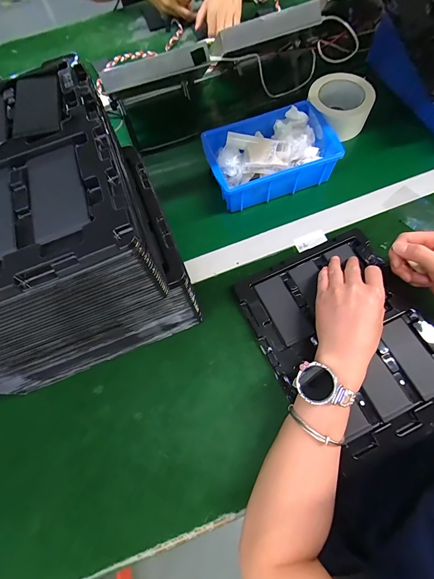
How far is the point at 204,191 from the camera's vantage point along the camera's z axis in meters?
0.50

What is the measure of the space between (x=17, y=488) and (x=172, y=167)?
53.4 centimetres

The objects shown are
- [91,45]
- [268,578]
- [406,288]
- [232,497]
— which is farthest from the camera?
[91,45]

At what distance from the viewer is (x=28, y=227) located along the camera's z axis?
21.5 centimetres

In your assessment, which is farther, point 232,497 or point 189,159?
point 189,159

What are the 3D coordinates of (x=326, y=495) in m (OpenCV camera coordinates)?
(0.110, 0.206, 0.279)

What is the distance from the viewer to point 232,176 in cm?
46.0

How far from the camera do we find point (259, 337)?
0.39 meters

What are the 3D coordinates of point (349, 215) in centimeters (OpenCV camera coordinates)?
(21.6, -12.0, 45.5)

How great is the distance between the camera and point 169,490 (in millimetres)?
340

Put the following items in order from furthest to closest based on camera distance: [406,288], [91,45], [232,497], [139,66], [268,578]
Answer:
[91,45] > [139,66] > [406,288] > [232,497] > [268,578]

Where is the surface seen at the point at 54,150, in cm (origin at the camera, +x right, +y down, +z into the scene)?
(-14.5, -12.4, 25.0)

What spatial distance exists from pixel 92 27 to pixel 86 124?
688 millimetres

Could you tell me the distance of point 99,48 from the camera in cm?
64.8

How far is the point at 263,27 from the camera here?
47.5 cm

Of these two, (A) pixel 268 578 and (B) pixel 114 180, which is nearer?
(B) pixel 114 180

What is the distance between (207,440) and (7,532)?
261 mm

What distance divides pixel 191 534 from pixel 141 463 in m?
0.10

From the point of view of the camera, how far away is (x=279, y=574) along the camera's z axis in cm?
25.2

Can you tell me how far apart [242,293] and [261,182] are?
17.3cm

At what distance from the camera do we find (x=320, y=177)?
1.517ft

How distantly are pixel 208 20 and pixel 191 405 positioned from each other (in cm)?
74.7

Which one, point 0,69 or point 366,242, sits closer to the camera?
point 366,242
